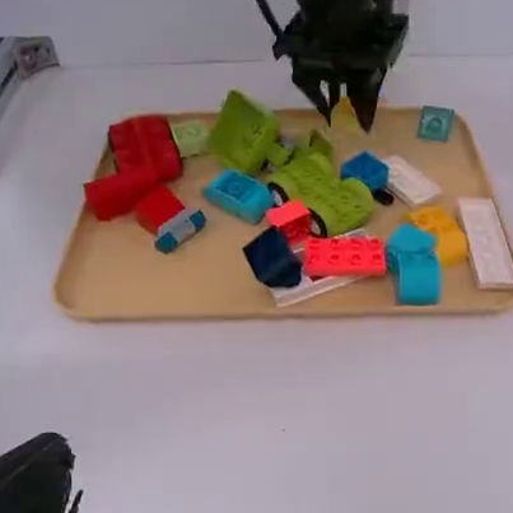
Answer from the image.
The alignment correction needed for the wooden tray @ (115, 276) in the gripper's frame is 6.4 inches left and 4.3 inches down.
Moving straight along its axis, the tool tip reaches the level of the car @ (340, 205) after 13.8 inches.
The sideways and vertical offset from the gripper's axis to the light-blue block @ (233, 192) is 2.7 inches left and 2.2 inches down.
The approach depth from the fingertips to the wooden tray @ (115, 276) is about 11.9 inches.
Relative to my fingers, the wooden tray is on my left.
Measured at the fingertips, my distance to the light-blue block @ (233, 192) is 14.8 inches.
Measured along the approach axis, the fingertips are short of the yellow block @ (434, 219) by 13.3 inches.
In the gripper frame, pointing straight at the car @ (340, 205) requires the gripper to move down.
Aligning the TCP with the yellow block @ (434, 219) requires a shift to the right.
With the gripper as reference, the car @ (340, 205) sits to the right.
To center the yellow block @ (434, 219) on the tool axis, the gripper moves 4.2 inches right and 2.8 inches down.
